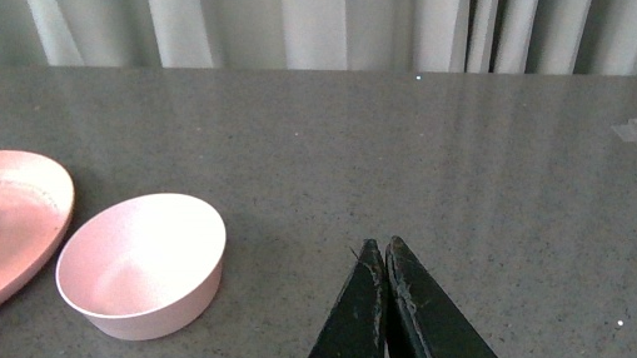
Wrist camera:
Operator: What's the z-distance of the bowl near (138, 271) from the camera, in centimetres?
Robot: I'd estimate 40.2 centimetres.
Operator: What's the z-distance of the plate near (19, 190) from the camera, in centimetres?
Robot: I'd estimate 48.9 centimetres.
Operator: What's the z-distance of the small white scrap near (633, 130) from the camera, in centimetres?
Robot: I'd estimate 58.7 centimetres.
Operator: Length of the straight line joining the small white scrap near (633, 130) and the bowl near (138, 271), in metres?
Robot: That's roughly 0.556 metres.
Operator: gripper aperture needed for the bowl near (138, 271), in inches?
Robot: Somewhere near 4.7 inches.
